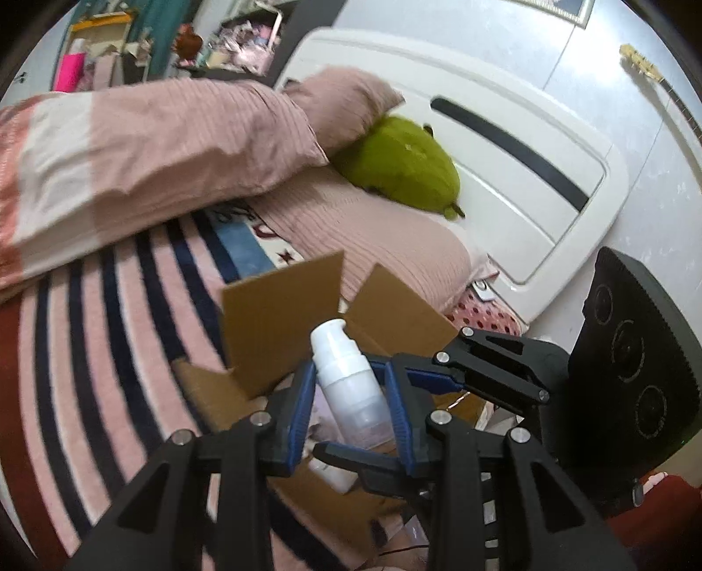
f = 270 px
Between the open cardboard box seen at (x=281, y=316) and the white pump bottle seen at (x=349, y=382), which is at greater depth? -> The open cardboard box.
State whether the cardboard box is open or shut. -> The cardboard box is open, with its flaps raised.
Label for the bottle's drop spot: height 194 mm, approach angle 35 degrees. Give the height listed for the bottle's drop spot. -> 194 mm
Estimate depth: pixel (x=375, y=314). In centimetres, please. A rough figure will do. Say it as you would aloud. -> Twenty-seven centimetres.
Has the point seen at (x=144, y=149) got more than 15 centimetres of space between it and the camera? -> Yep.
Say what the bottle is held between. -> The gripper's blue-padded jaws.
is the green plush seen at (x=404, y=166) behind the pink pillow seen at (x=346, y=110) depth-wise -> Yep.
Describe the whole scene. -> A black gripper with blue pads holds a white-capped bottle over a cardboard box on a bed. The bed has striped bedding, pink pillows, a green plush and a white headboard. Shelves with assorted items are in the background, and part of a guitar-like neck shows at the upper right.
